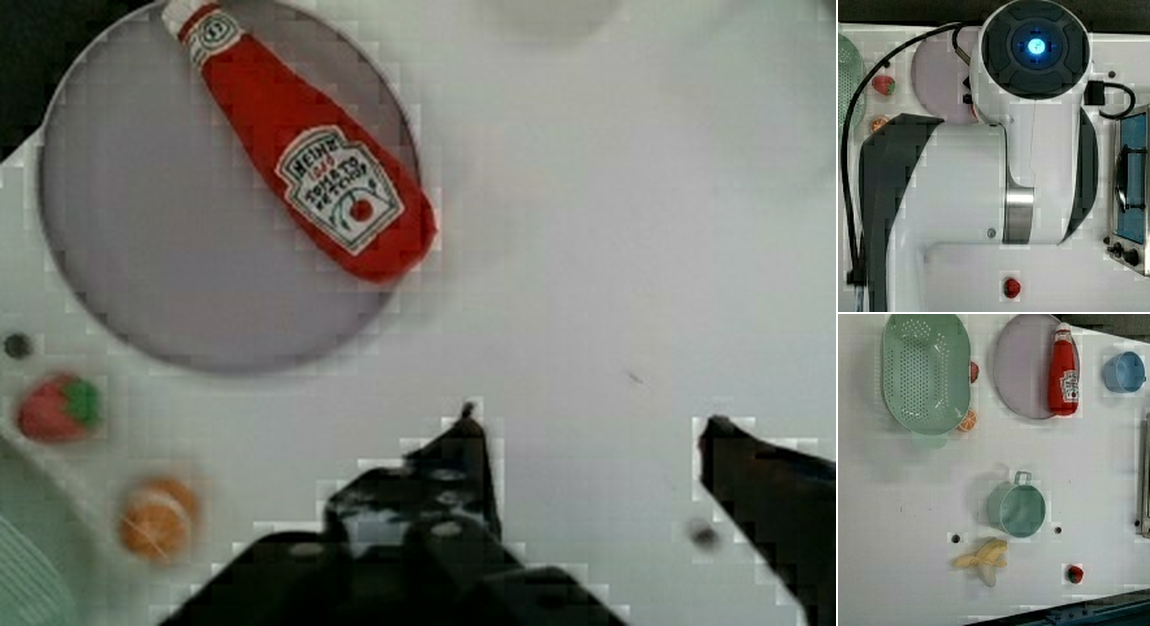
Operator: What is the depth value of the plate at pixel (157,279)? Report lengths in mm. Reply in plain English.
Robot: Maybe 534 millimetres.
Operator: closer one? the point at (492,564) / the point at (102,249)
Reply in plain English.
Robot: The point at (492,564) is closer.
Operator: Measure how far the point at (586,262) and the plate at pixel (157,279) are from each other. Report lengths in mm. Reply in plain English.
Robot: I'd say 283 millimetres.
Operator: Which is further off, the point at (474,590) or the point at (297,167)? Reply in plain English.
Robot: Looks like the point at (297,167).
Operator: Please estimate how far the point at (102,249) lies from the point at (314,275). Report lengths in mm. Reply in plain English.
Robot: Just about 135 millimetres.
Operator: Determine the distance from the point at (474,590) to the point at (297,167). Report lengths in mm. Reply in plain English.
Robot: Close to 428 millimetres.
